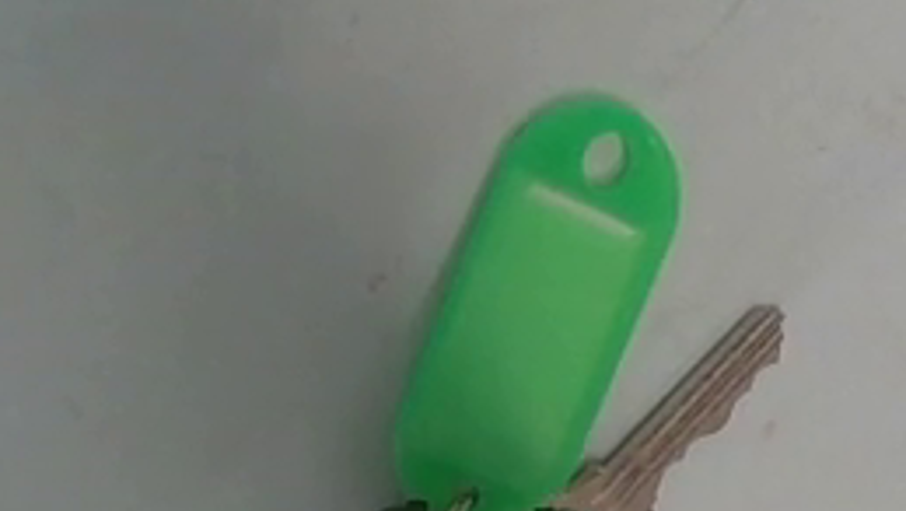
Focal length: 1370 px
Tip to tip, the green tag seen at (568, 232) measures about 1.8 in.
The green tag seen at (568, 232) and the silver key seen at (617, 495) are 1.3 in apart.
